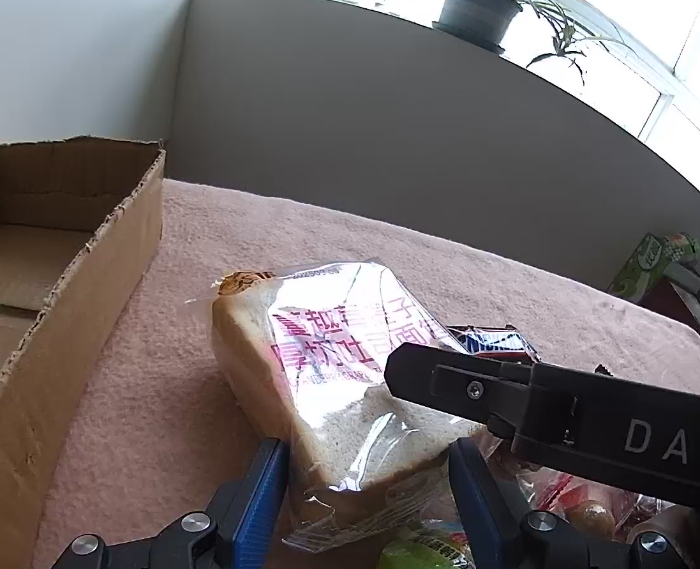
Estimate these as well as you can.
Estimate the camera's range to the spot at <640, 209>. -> It's 75.1 cm away.
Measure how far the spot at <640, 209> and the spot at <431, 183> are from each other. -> Just about 53.6 cm.
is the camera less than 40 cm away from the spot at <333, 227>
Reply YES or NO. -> YES.
